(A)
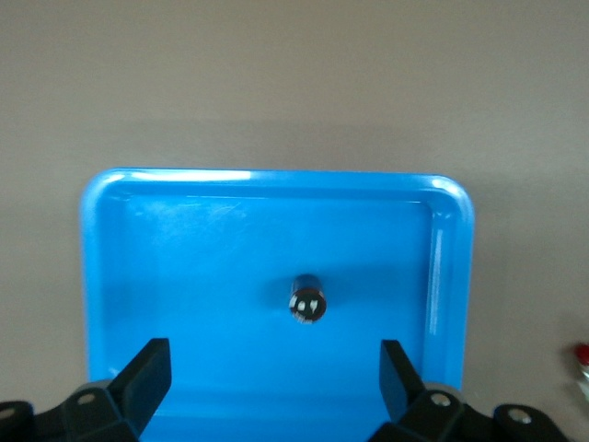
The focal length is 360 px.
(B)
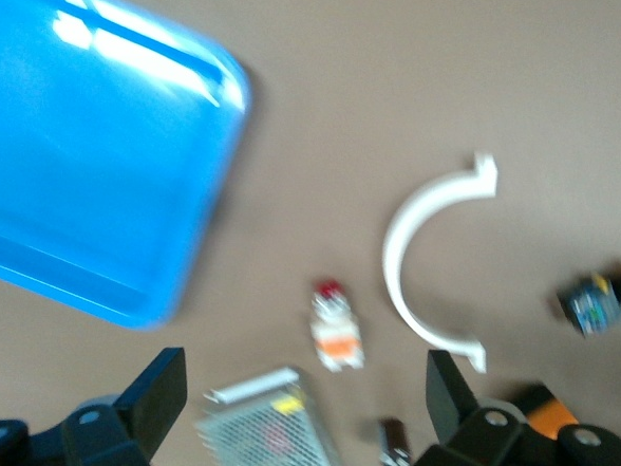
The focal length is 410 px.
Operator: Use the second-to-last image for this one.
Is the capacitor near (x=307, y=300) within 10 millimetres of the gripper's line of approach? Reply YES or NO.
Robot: NO
